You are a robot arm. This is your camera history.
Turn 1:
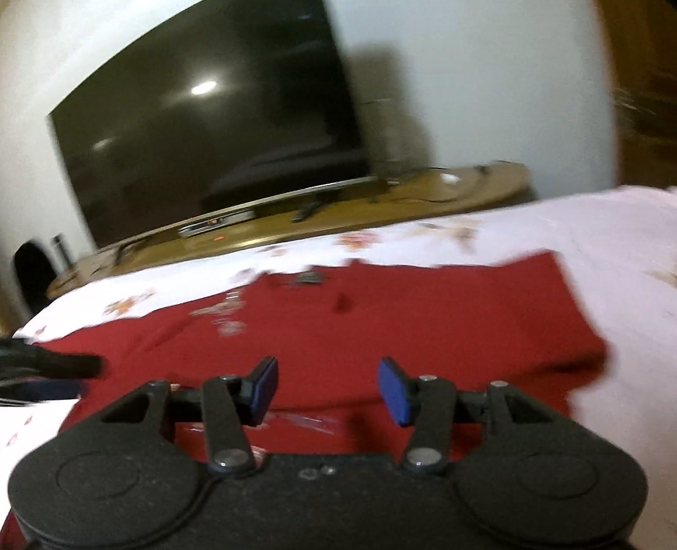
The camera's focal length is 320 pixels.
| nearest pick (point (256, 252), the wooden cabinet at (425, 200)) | point (256, 252) |
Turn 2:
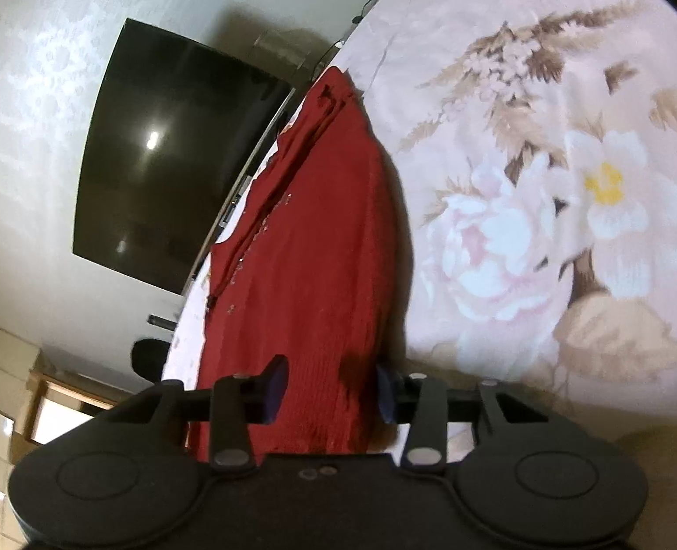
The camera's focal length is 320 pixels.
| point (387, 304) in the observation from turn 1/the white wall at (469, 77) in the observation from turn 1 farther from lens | white wall at (469, 77) in the observation from turn 1 |
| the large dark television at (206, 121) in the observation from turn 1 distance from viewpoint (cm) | 85.4 |
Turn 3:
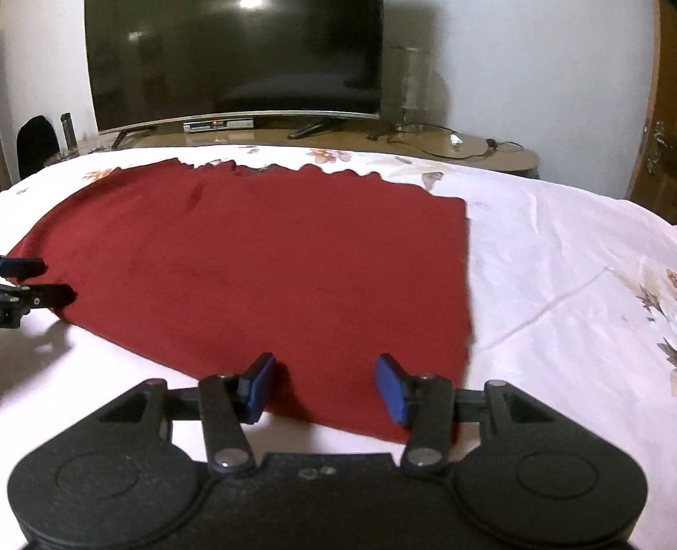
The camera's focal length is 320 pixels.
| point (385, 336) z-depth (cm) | 16.3 |
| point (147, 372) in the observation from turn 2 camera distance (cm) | 227.8 |
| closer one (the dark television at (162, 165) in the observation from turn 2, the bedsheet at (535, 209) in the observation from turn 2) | bedsheet |
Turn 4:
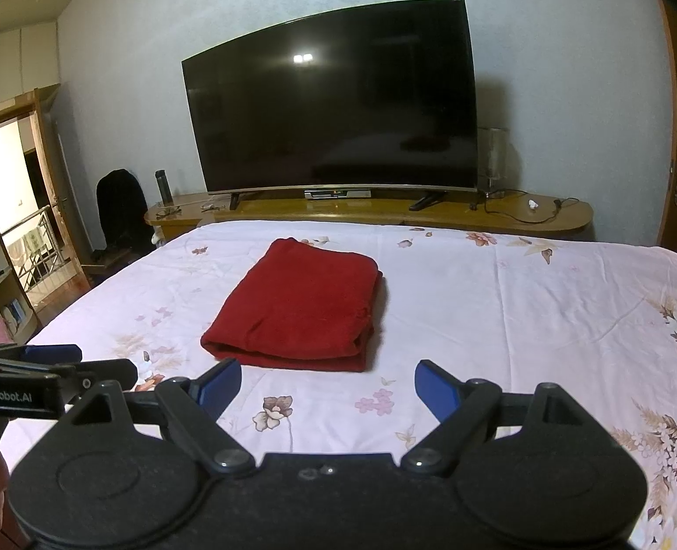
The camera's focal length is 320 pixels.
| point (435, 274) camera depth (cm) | 55.5 |
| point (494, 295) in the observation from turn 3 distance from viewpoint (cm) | 21.6 |
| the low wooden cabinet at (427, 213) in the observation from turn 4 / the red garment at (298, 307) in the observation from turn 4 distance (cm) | 72.8 |
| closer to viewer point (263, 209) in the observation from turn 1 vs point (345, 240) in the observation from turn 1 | point (345, 240) in the observation from turn 1 |
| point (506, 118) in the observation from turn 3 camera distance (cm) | 91.3 |
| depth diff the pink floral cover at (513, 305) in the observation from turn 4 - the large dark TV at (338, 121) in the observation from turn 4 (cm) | -63.2 |
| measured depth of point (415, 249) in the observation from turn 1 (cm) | 42.6 |
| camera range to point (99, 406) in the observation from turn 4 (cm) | 6.8 |
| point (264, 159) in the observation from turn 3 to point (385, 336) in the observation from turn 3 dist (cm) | 36.3 |
